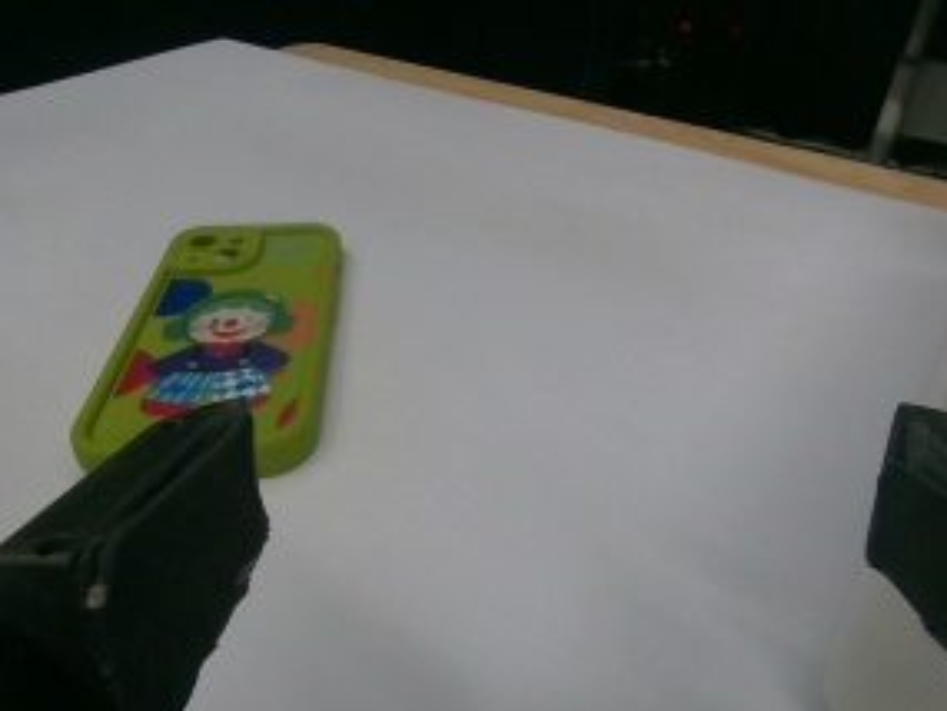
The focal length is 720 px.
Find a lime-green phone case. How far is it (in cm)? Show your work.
Location: (224, 340)
Endpoints: (117, 342), (330, 350)
Apparent size = √((330 − 117)² + (350 − 342)²) = 213 px
True size ≈ 7.9 cm
Distance = focal length × true size / apparent size = 720 × 7.9 / 213 = 26.7 cm
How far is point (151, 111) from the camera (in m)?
0.495
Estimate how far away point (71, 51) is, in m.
0.661
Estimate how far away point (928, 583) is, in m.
0.080
